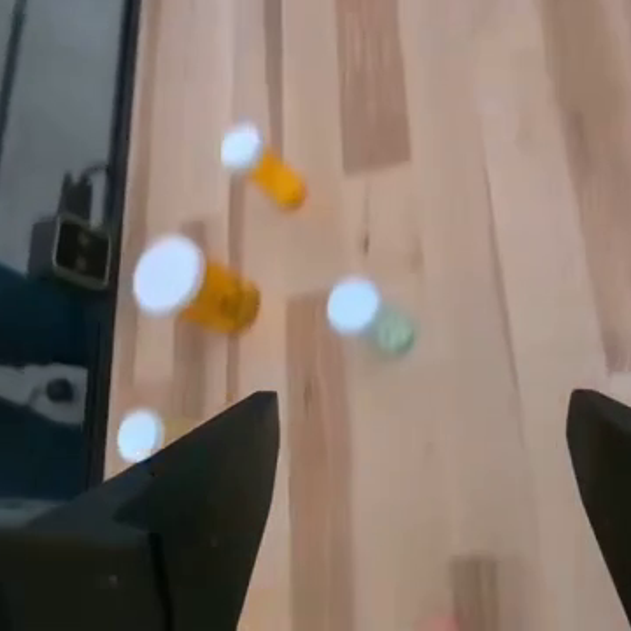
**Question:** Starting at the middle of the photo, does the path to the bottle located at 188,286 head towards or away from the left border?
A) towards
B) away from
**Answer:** A

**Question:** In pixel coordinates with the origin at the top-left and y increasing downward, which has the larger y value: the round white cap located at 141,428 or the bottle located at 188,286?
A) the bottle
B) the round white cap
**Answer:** B

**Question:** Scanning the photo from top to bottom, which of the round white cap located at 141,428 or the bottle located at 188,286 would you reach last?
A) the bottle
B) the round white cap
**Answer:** B

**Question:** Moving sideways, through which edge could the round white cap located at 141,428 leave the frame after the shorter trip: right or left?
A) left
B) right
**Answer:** A

